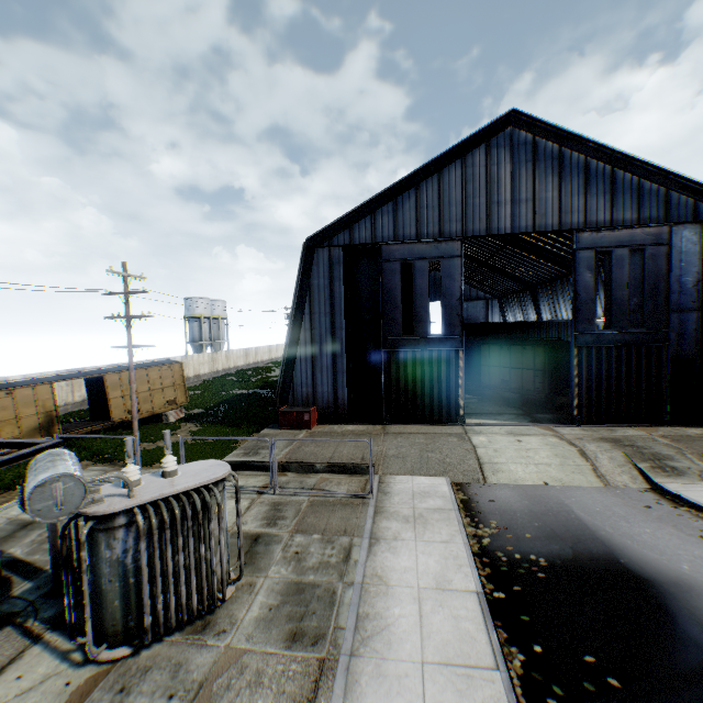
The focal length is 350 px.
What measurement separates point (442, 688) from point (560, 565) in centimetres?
509

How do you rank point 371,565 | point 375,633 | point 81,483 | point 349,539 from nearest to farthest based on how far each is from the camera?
1. point 81,483
2. point 375,633
3. point 371,565
4. point 349,539

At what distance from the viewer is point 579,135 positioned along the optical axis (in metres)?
18.1

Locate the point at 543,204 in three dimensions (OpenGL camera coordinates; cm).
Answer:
(1031, 789, -1891)

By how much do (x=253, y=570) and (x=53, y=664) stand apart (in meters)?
3.93

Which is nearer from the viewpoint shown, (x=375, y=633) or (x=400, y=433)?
(x=375, y=633)

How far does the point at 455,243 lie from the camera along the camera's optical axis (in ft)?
64.1

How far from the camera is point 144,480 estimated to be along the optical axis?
302 inches

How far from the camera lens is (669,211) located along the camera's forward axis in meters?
18.1

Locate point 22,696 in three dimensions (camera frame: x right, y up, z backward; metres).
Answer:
(-5.64, -5.92, -6.02)

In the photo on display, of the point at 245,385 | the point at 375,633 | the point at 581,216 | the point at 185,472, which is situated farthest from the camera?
the point at 245,385

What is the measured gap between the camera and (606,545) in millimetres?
9938

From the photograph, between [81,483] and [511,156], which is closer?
[81,483]

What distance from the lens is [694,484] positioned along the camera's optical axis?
1298cm

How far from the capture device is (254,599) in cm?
807

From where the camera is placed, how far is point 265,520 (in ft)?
37.7

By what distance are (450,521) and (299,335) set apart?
13.5 metres

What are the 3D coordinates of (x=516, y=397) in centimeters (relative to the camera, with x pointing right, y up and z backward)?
(1126, -310, -2394)

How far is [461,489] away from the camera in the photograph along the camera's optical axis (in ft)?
44.8

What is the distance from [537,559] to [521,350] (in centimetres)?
1666

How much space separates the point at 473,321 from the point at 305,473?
183ft

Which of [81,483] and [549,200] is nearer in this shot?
[81,483]

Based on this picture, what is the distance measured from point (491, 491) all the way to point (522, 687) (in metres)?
7.66
